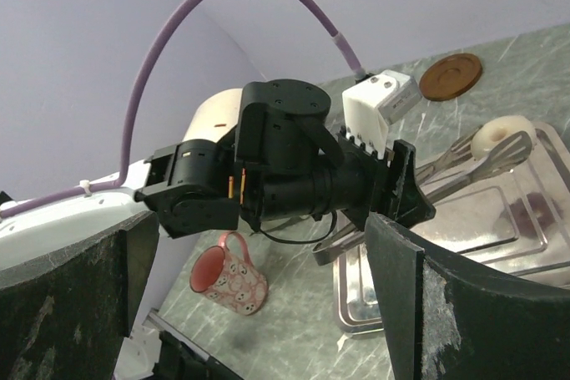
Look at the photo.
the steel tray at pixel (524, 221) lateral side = right
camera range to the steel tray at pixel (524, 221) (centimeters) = 45.0
